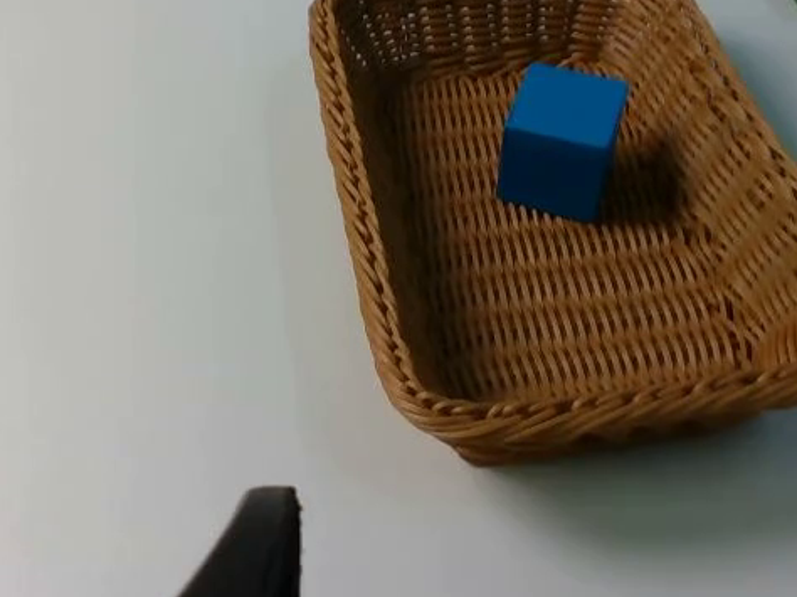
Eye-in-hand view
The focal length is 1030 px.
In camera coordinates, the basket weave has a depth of 466 millimetres.
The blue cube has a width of 50 millimetres.
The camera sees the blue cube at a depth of 481 millimetres.
